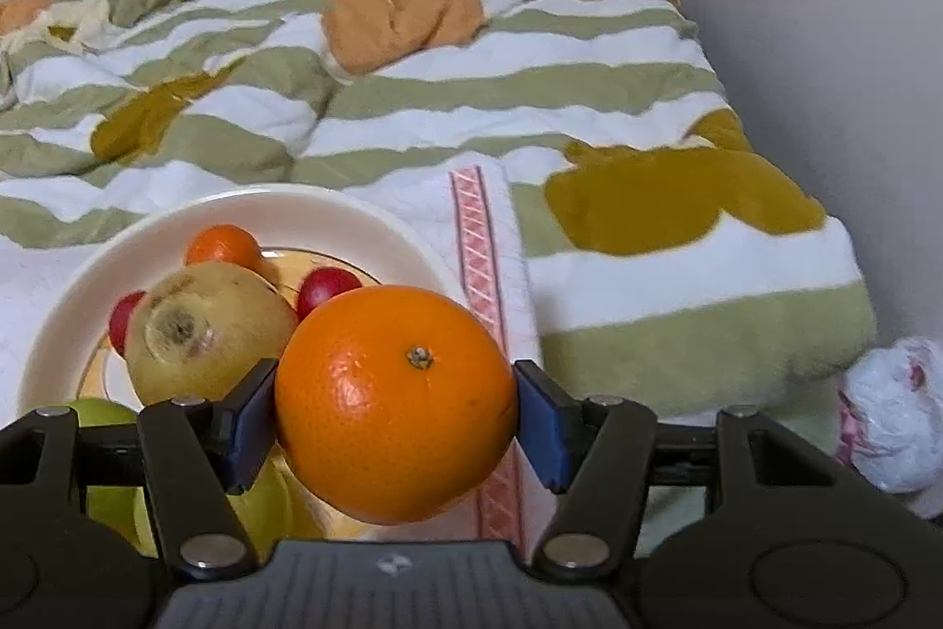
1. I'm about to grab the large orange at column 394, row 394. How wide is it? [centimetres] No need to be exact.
5 cm
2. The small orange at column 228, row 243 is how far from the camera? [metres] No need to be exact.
0.27 m
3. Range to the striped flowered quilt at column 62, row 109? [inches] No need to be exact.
30 in
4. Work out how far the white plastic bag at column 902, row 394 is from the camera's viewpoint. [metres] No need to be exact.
0.44 m
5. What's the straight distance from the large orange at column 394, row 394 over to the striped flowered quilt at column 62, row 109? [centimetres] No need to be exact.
81 cm
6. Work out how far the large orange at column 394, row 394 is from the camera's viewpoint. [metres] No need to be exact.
0.11 m
